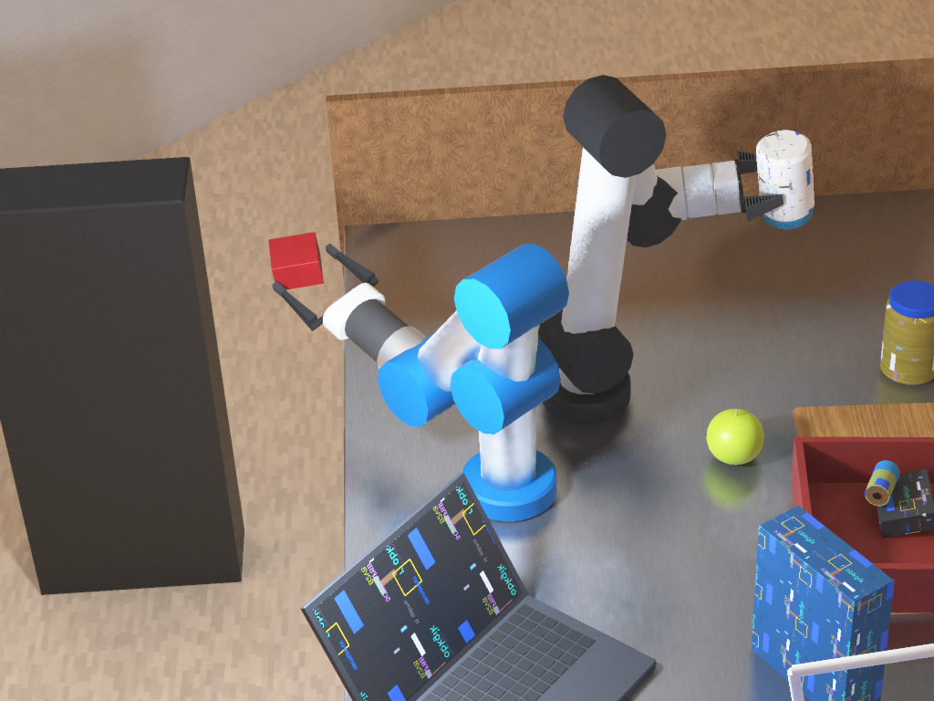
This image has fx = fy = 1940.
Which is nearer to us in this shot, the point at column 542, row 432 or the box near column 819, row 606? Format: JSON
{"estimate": "box near column 819, row 606"}
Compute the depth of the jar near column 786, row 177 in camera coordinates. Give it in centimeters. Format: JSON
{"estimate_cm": 270}
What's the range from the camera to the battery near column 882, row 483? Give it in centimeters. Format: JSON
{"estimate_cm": 254}
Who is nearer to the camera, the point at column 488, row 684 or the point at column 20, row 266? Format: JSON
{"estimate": "point at column 488, row 684"}
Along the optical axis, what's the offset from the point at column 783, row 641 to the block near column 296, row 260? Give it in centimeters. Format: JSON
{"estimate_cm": 44}
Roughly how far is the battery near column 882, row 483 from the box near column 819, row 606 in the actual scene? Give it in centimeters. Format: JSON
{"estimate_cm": 35}
